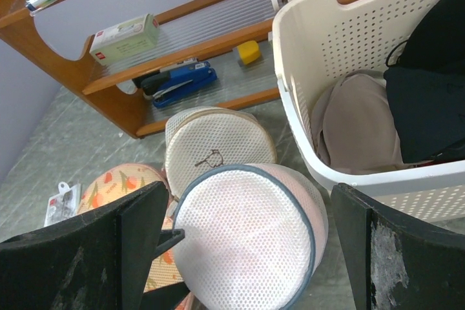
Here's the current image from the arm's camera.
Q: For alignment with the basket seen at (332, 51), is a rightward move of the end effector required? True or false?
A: true
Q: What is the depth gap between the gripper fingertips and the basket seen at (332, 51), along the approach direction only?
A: 0.292 metres
